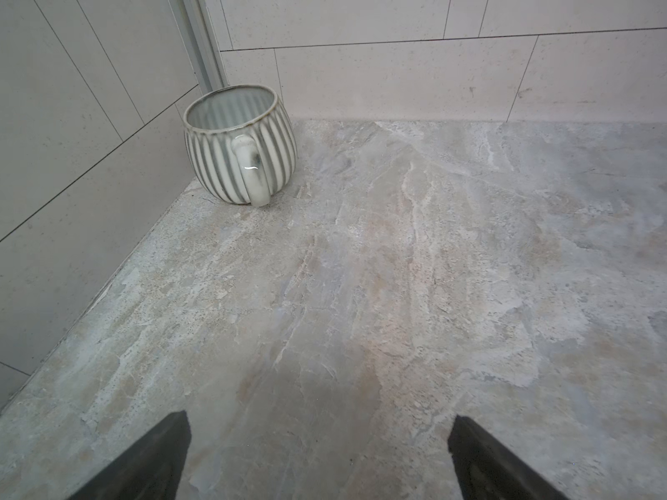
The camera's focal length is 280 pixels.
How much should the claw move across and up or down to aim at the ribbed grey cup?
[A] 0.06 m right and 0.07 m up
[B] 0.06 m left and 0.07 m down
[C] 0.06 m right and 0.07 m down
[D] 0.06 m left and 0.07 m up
[D]
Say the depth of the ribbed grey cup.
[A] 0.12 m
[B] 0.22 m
[B]
